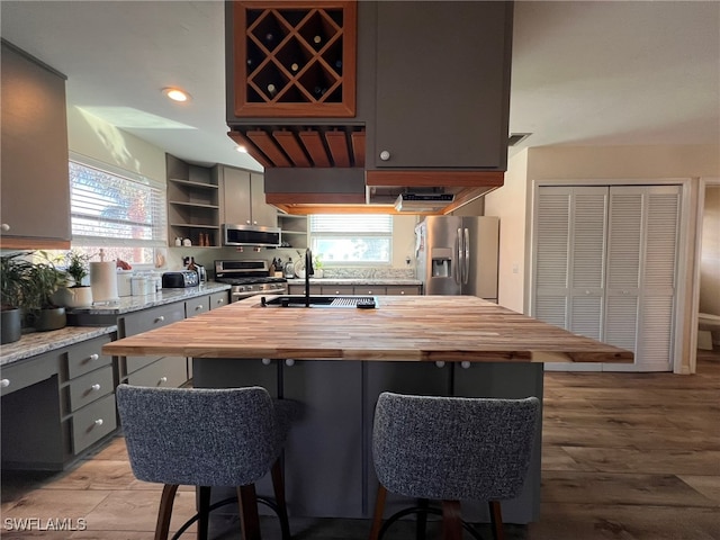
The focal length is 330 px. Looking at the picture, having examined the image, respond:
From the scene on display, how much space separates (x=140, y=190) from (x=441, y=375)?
3.47 m

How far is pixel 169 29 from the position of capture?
63.7 inches

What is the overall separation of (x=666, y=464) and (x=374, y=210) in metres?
2.53

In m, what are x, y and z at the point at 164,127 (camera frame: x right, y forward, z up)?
(-1.72, 2.91, 1.26)

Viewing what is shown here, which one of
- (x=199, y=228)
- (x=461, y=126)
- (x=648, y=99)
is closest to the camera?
(x=461, y=126)

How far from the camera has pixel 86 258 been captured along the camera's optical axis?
2.51m

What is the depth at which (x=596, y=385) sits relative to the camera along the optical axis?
3145 millimetres

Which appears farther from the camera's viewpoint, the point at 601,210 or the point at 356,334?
the point at 601,210

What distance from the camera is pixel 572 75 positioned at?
1990mm

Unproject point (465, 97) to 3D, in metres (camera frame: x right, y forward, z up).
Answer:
(0.48, 1.50, 0.79)

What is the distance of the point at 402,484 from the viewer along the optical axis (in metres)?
1.00

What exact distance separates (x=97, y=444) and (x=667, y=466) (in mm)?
3600

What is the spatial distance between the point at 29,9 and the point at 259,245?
2.97 meters

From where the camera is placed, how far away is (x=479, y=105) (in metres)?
1.50

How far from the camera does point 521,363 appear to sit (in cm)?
141

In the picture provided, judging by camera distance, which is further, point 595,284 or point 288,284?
point 288,284

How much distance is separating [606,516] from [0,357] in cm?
298

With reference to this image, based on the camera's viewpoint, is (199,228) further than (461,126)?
Yes

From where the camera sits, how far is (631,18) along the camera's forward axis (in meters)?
1.53

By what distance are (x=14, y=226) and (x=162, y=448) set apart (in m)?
1.72

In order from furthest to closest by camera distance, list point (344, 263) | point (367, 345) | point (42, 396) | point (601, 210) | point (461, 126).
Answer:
point (344, 263) → point (601, 210) → point (42, 396) → point (461, 126) → point (367, 345)

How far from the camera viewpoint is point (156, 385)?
104 inches

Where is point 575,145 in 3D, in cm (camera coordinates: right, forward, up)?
(216, 329, 124)
